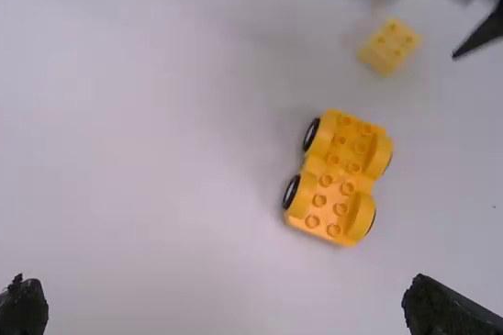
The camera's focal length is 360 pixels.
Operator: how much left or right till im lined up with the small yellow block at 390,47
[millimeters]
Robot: right by 139 mm
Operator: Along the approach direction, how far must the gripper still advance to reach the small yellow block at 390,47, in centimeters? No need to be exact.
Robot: approximately 23 cm
